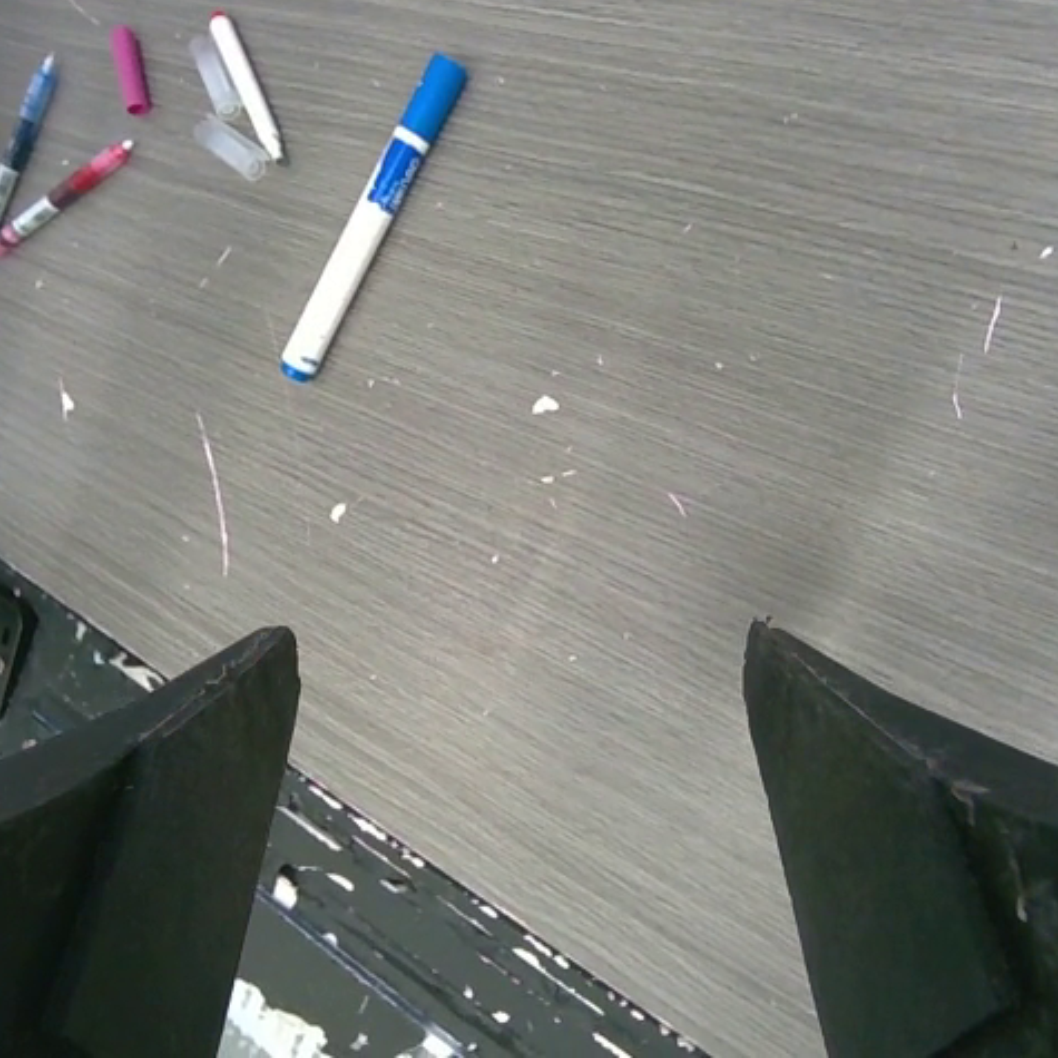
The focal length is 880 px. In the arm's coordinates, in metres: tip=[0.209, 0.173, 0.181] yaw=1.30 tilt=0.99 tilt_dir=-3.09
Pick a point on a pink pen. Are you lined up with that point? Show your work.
Pink pen: pixel (114, 157)
Going straight down, the gripper lands at: (734, 604)
Offset right in the picture ≈ -0.303 m
Offset up in the picture ≈ 0.218 m
Picture right, in the arm's axes = (cos(yaw), sin(yaw)) = (cos(1.30), sin(1.30)) = (0.267, 0.964)
Picture up, in the arm's axes = (-sin(yaw), cos(yaw)) = (-0.964, 0.267)
Move = offset right × picture right + offset up × picture up = -0.303 × (0.267, 0.964) + 0.218 × (-0.964, 0.267) = (-0.291, -0.234) m
New position = tip + move = (0.209, 0.173) + (-0.291, -0.234) = (-0.082, -0.061) m
Distance to move = √((-0.291)² + (-0.234)²) = 0.373 m
Lined up (within 0.02 m)? 0.373 ≥ 0.02, so no
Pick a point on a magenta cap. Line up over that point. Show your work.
Magenta cap: pixel (123, 38)
Going straight down, the gripper lands at: (734, 604)
Offset right in the picture ≈ -0.293 m
Offset up in the picture ≈ 0.273 m
Picture right, in the arm's axes = (cos(yaw), sin(yaw)) = (cos(1.30), sin(1.30)) = (0.267, 0.964)
Picture up, in the arm's axes = (-sin(yaw), cos(yaw)) = (-0.964, 0.267)
Move = offset right × picture right + offset up × picture up = -0.293 × (0.267, 0.964) + 0.273 × (-0.964, 0.267) = (-0.341, -0.210) m
New position = tip + move = (0.209, 0.173) + (-0.341, -0.210) = (-0.132, -0.037) m
Distance to move = √((-0.341)² + (-0.210)²) = 0.400 m
Lined up before moving (within 0.02 m)? 0.400 ≥ 0.02, so no
